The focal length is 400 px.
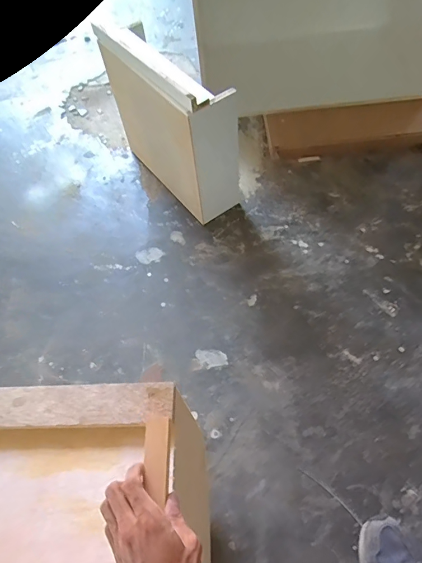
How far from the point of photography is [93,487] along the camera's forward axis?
53.3 cm

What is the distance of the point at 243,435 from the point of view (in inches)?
40.44

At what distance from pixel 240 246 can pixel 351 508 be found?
0.80 meters

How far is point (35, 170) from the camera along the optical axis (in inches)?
62.29

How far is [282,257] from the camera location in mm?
1309

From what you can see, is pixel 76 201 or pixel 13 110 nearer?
pixel 76 201

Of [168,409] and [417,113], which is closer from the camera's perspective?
[168,409]

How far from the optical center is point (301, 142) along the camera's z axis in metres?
1.57

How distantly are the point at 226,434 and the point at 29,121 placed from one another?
1538mm

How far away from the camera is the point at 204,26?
4.278ft

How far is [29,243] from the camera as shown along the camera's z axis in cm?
140.6

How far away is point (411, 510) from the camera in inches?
36.48

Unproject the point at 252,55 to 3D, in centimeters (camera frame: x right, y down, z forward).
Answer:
(15.0, -81.0, 144.0)

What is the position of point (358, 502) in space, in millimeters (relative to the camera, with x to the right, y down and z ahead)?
(345, 517, 939)

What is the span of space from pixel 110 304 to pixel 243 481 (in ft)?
2.09

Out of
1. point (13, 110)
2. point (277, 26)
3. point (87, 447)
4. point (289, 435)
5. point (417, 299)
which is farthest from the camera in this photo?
point (13, 110)

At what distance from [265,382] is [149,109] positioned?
88.7cm

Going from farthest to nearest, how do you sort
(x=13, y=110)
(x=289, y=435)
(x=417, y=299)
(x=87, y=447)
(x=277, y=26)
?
(x=13, y=110) > (x=277, y=26) > (x=417, y=299) > (x=289, y=435) > (x=87, y=447)

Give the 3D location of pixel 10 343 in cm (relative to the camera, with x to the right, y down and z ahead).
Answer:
(-60.2, 18.6, 120.7)

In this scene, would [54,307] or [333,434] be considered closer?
[333,434]

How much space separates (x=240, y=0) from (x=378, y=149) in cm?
71.4

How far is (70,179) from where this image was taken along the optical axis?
1.54 m

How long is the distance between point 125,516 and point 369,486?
0.76m
